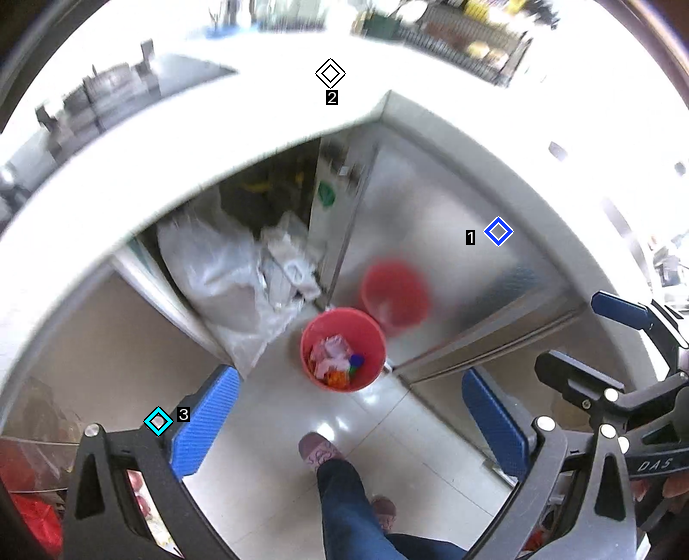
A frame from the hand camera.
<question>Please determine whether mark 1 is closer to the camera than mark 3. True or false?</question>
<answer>False.</answer>
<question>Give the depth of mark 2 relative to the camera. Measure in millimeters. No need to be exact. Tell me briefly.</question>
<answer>Close to 227 mm.</answer>
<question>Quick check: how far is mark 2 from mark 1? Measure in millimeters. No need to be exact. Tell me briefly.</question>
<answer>Looks like 269 mm.</answer>
